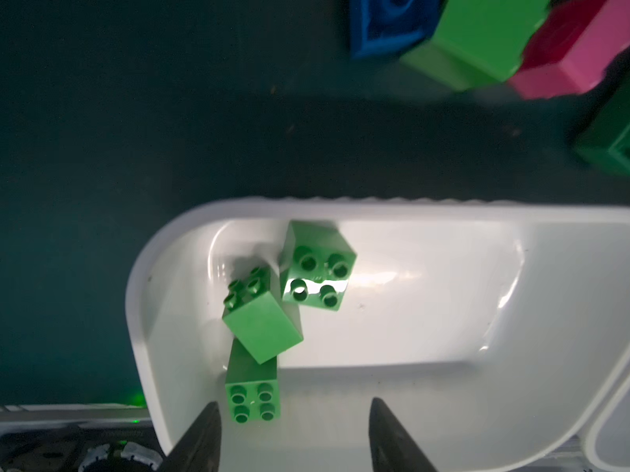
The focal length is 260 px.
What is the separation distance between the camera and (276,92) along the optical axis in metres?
0.137

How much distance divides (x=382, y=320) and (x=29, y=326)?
0.244 m

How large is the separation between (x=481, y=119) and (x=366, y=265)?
0.325 feet

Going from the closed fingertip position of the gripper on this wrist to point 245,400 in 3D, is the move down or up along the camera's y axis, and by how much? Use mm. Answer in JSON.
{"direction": "down", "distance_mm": 35}

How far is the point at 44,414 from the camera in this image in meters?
0.188

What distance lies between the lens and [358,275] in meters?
0.179

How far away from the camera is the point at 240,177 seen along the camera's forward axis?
0.148 meters

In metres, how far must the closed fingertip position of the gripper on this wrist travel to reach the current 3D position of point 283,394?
0.125

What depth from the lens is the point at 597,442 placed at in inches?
7.03

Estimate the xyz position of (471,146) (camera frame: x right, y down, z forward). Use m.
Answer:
(0.088, -0.047, 0.161)

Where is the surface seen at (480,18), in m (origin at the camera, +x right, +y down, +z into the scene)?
(0.063, -0.079, 0.112)

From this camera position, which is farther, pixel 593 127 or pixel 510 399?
pixel 510 399

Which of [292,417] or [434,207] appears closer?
[434,207]

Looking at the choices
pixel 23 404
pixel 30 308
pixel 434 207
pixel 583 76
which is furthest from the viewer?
pixel 23 404

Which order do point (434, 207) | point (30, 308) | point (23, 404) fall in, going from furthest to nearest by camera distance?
point (23, 404)
point (30, 308)
point (434, 207)

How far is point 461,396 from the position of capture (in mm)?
210

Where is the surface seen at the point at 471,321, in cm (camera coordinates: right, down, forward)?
(11.6, 6.0, 20.5)

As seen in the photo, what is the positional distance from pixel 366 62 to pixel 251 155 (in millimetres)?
73

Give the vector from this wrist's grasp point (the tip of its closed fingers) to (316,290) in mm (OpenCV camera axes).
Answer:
(8, -30, 39)

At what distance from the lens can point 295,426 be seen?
18.8cm

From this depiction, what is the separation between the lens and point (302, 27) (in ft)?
0.424

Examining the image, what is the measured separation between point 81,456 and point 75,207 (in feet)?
0.638

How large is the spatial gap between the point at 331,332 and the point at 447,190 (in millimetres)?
118

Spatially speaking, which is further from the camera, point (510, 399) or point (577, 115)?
point (510, 399)

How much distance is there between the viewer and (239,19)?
12.4 centimetres

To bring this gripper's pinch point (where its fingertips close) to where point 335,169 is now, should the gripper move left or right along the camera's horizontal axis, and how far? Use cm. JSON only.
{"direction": "right", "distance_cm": 1.9}

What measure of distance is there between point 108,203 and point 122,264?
0.118 feet
